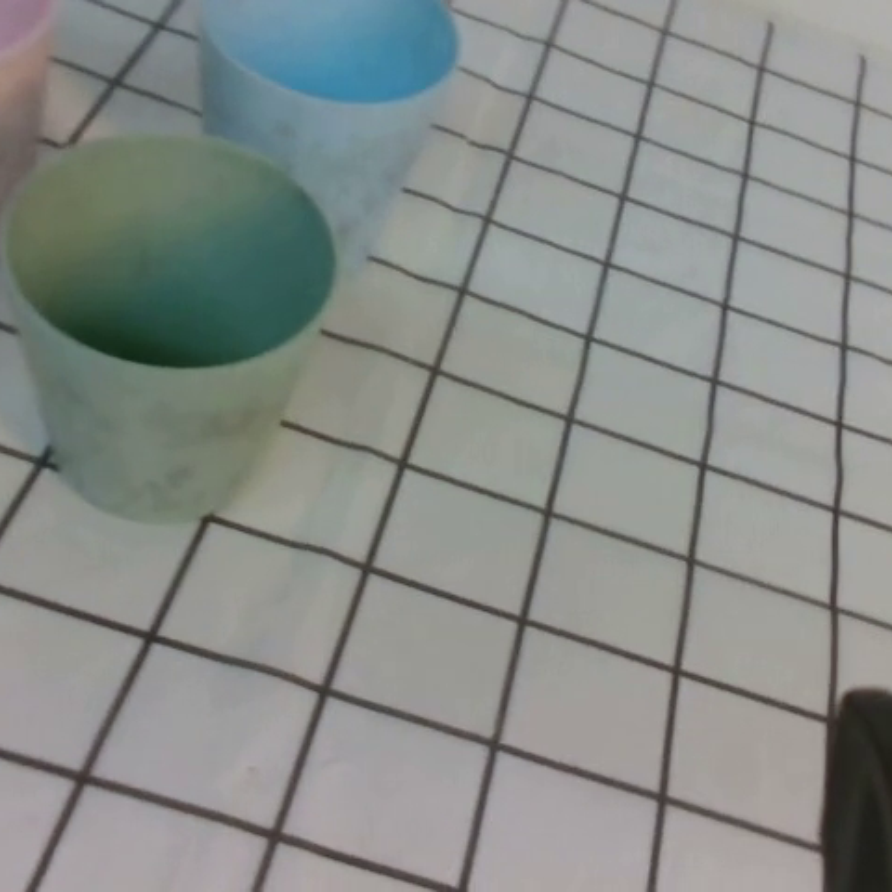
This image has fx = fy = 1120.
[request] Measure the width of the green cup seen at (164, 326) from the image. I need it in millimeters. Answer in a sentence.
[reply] The span of the green cup seen at (164, 326) from edge to edge is 74 millimeters.
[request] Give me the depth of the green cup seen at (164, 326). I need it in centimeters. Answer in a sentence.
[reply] From the lens, the green cup seen at (164, 326) is about 32.4 centimeters away.
